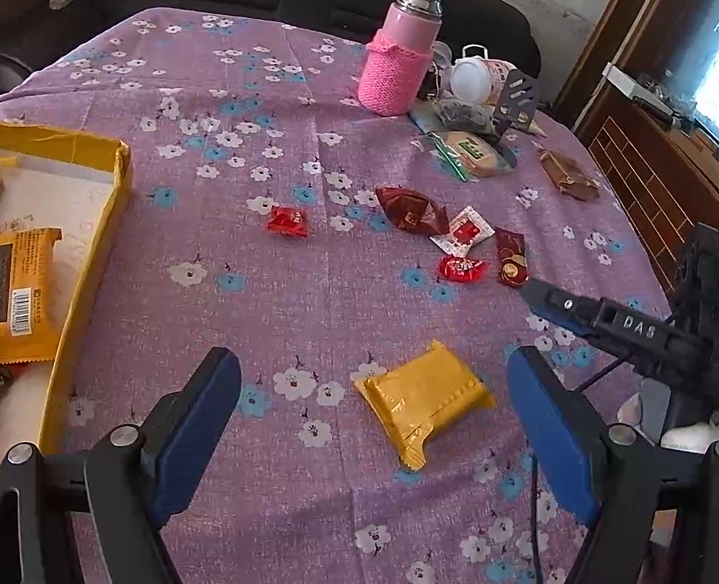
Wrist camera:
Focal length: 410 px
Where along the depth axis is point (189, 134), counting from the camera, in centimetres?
37 cm.

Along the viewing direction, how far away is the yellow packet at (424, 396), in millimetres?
250 mm.

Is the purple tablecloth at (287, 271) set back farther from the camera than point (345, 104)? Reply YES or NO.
NO.

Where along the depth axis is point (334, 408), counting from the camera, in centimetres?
25 cm.

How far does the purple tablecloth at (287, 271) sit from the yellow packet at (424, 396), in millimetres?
138 mm.

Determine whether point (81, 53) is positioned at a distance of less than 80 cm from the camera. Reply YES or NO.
YES.

